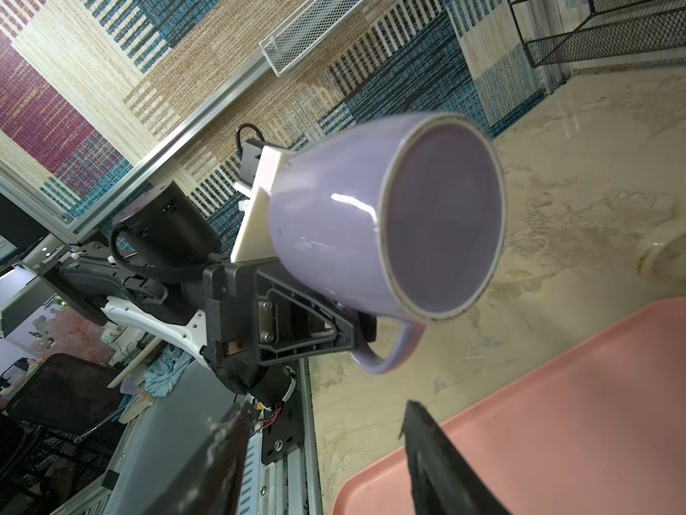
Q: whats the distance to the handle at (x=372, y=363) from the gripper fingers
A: 77 mm.
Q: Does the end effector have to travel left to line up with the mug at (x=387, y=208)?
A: No.
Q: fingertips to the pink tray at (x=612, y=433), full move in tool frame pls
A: Right by 219 mm, down by 125 mm and forward by 74 mm.
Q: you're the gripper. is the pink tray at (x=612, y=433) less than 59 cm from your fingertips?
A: Yes.
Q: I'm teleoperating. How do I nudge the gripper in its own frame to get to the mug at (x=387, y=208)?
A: Right by 21 mm, up by 58 mm and forward by 27 mm.
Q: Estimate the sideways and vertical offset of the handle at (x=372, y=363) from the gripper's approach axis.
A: Right by 28 mm and down by 40 mm.
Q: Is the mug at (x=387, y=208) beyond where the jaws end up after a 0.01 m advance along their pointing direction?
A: Yes.
